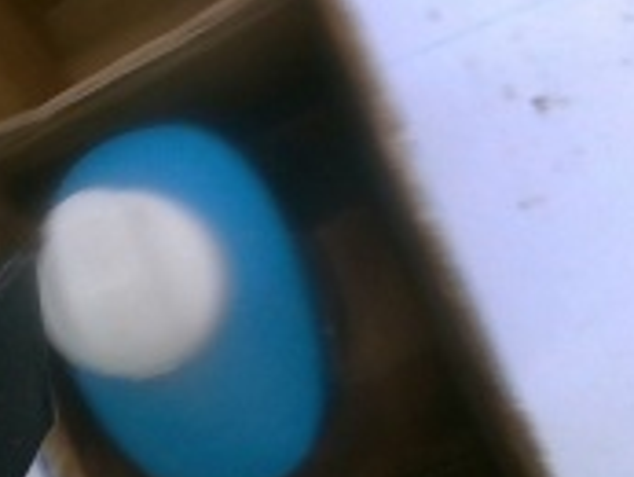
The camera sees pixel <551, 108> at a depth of 12.9in.
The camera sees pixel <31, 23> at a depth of 12.3in.
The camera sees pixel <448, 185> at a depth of 12.9in.
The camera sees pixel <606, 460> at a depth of 12.6in.
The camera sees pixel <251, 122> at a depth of 11.2in.
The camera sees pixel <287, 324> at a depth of 6.2in.
